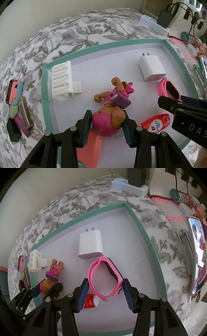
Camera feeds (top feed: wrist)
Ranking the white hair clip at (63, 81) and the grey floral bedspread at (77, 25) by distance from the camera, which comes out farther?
The grey floral bedspread.

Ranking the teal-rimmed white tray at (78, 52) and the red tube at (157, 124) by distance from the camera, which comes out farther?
The teal-rimmed white tray.

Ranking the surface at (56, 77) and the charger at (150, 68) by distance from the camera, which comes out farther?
The charger at (150, 68).

